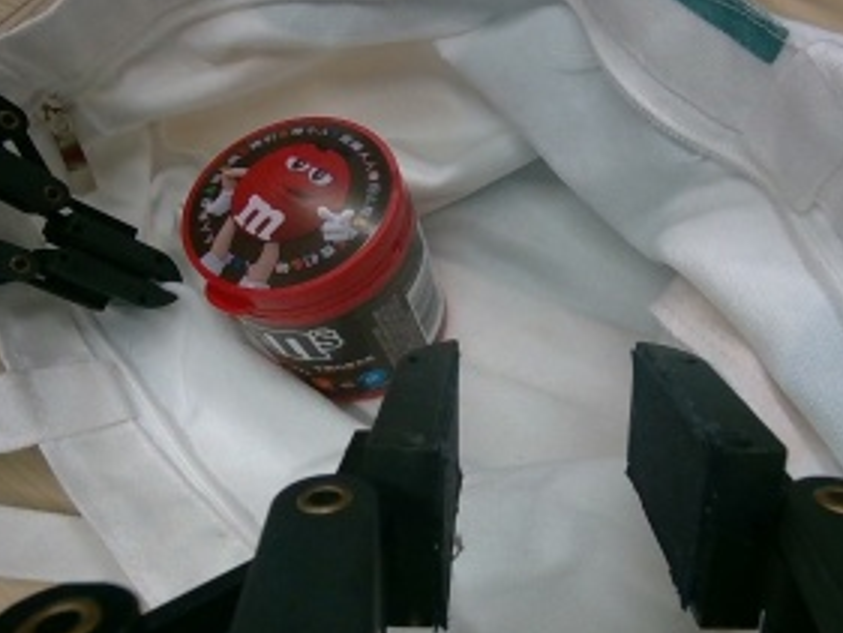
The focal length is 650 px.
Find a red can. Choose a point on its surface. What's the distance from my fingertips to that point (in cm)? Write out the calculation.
Where the fingertips would meet: pixel (542, 391), depth ≈ 11.2 cm
Red can: pixel (304, 244), depth ≈ 17.4 cm
Forward = object depth − fingertip depth = 17.4 − 11.2 = 6.2 cm
Right of the fingertips ≈ -5.9 cm
Down from the fingertips ≈ -3.6 cm
Straight-line distance = √(forward² + right² + down²) = √(6.2² + (-5.9)² + (-3.6)²) = 9.3 cm
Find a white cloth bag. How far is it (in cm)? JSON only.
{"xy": [652, 142], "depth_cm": 18.0}
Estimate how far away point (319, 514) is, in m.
0.067
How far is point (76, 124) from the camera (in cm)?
24.1
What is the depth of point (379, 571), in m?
0.060
